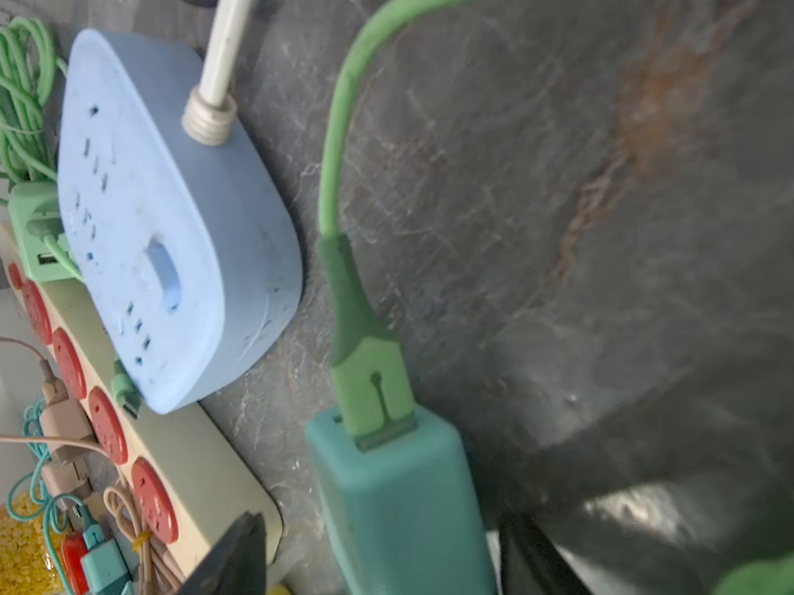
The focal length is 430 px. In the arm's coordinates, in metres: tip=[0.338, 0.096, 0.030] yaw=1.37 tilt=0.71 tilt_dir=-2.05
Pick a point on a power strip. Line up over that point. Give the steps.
Power strip: at (196, 462)
Going straight down, the gripper lands at: (384, 535)
Error right in the image ~ -0.109 m
Error up in the image ~ -0.038 m (measured parallel to the ground, though from here the point appears above the landing spot)
Image right, in the arm's axes = (cos(yaw), sin(yaw)) = (cos(1.37), sin(1.37)) = (0.199, 0.980)
Image up, in the arm's axes = (-sin(yaw), cos(yaw)) = (-0.980, 0.199)
Move = error right * image right + error up * image up = -0.109 * (0.199, 0.980) + (-0.038) * (-0.980, 0.199) = (0.016, -0.114) m
Target = tip + move = (0.338, 0.096) + (0.016, -0.114) = (0.354, -0.018) m
Distance to move = sqrt(0.016**2 + (-0.114)**2) = 0.115 m
Lined up before the move (within 0.02 m)? 0.115 >= 0.02, so no
